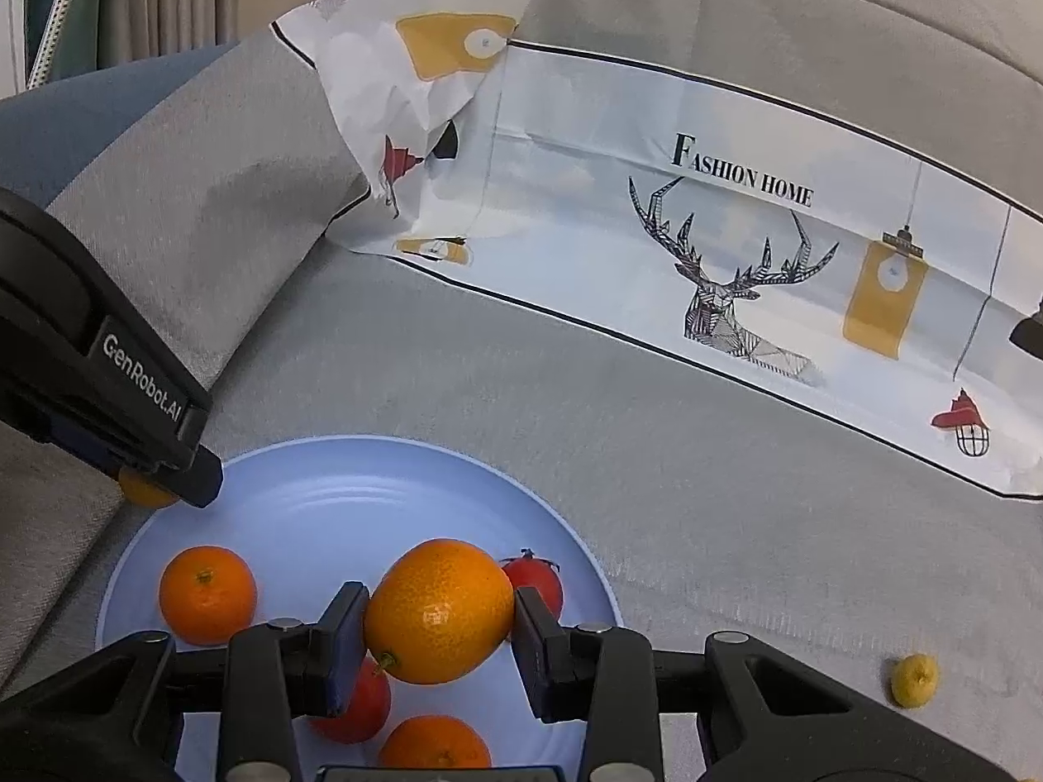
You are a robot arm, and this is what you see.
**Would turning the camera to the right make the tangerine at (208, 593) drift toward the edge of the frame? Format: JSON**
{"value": "yes"}

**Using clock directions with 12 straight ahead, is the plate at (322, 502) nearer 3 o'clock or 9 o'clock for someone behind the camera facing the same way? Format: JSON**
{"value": "9 o'clock"}

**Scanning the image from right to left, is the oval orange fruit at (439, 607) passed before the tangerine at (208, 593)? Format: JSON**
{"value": "yes"}

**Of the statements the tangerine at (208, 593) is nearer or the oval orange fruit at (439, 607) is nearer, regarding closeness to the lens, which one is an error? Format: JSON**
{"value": "the tangerine is nearer"}

